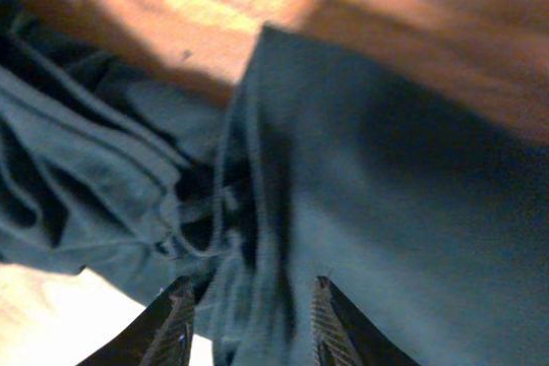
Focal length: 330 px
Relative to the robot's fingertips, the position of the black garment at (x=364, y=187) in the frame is higher.
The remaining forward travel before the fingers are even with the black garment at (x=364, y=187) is 6.3 centimeters.
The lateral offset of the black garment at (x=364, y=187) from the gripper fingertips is 4.9 centimeters to the right.
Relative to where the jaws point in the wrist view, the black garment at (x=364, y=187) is 0.7 centimeters up.
